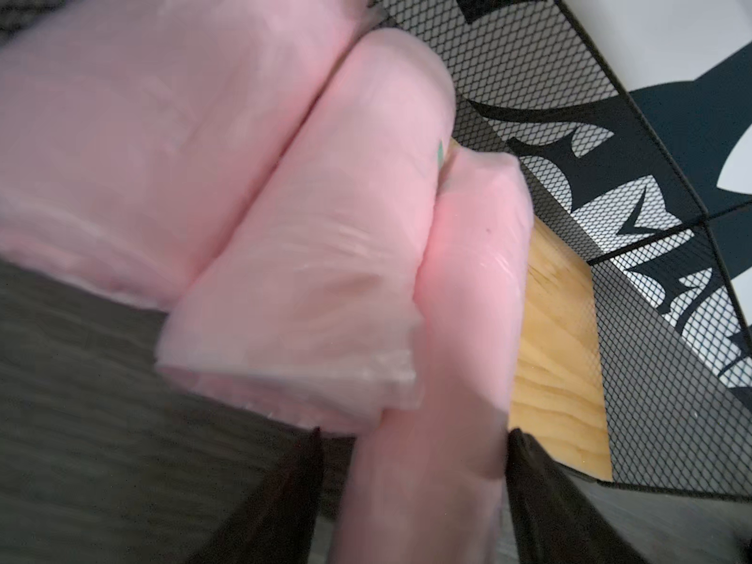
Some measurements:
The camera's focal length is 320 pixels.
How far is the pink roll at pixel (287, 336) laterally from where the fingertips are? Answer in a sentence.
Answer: The side offset from the fingertips to the pink roll at pixel (287, 336) works out to 2.2 cm to the left.
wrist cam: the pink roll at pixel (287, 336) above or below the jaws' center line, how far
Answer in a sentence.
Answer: According to the wrist camera, the pink roll at pixel (287, 336) sits relative to the claw's center line at 5.2 cm up.
